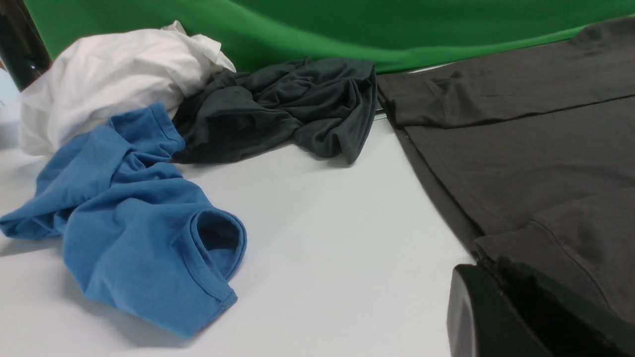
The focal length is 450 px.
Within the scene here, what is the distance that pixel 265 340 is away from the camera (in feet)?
0.984

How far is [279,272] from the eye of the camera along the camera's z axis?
352 millimetres

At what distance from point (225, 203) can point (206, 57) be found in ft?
0.635

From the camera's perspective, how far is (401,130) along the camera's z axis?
0.510 m

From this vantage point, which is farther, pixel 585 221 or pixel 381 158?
pixel 381 158

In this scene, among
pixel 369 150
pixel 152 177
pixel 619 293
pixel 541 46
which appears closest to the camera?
pixel 619 293

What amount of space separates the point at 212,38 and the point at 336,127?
23.2 cm

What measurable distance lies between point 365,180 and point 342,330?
0.176 metres

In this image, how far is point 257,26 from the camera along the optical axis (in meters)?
0.594

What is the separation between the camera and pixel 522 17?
63.0 cm

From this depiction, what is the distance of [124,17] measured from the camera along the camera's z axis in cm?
57.5

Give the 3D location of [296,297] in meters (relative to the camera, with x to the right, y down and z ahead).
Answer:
(-0.016, 0.083, 0.327)

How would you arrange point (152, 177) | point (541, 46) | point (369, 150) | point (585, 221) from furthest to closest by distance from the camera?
point (541, 46) → point (369, 150) → point (152, 177) → point (585, 221)

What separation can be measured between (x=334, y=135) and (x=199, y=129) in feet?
0.475

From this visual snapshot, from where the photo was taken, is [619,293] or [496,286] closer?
[496,286]

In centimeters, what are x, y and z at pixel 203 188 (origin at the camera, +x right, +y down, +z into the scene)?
(-12.3, 0.4, 47.6)

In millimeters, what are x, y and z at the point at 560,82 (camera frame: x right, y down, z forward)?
(289, -123, 541)

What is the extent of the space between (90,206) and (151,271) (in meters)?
0.091

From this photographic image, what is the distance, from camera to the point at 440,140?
1.561 feet

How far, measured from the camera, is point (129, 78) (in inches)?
19.29

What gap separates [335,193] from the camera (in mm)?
427

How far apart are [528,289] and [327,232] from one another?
0.935 feet

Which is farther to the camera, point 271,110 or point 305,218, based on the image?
point 271,110
